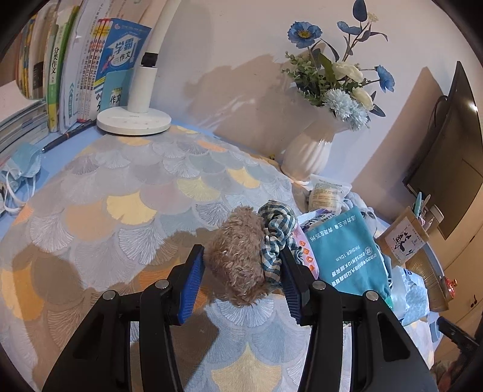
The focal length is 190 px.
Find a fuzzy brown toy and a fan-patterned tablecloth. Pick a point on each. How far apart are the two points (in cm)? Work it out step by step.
Fuzzy brown toy: pixel (238, 256), depth ≈ 10.0 cm
Fan-patterned tablecloth: pixel (126, 193), depth ≈ 17.1 cm
Offset across the image ≈ 12.5 cm
Depth offset = 17.1 − 10.0 = 7.1 cm
Straight-line distance = √(offset across the image² + depth offset²) = √(12.5² + 7.1²) = 14.4 cm
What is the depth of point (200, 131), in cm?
39.4
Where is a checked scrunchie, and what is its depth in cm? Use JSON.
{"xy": [276, 229], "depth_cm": 11.6}
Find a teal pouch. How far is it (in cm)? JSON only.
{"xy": [347, 253], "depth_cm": 17.1}
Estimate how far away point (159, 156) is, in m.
0.24
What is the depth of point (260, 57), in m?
0.30
